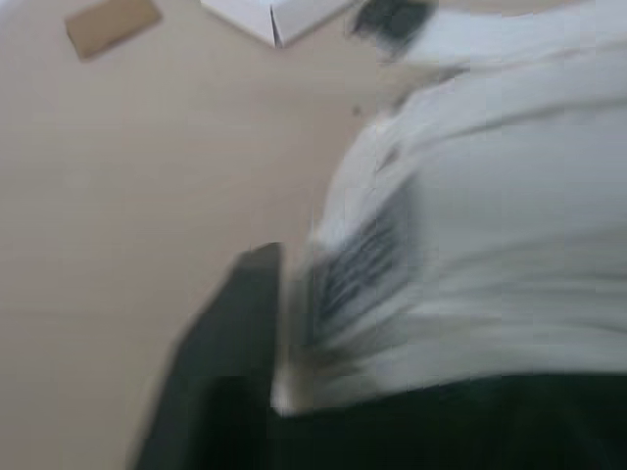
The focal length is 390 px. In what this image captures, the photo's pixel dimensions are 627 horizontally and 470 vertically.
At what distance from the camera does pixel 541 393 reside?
0.076 meters

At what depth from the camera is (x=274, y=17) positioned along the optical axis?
278mm

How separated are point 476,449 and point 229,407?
0.037 m

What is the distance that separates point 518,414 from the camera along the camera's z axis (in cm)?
6.8

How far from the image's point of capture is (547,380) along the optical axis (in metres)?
0.080

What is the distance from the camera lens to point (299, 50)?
0.937ft

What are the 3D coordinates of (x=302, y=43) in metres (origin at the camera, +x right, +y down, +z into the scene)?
(-0.012, -0.141, 0.291)

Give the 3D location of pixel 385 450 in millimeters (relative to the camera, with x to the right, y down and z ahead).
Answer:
(11, 35, 61)

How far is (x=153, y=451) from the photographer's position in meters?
0.059

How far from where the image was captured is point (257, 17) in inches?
11.32

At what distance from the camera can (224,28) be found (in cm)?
33.2

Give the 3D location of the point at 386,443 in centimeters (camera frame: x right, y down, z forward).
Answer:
(1.1, 3.4, 6.2)

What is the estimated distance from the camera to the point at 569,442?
62 mm
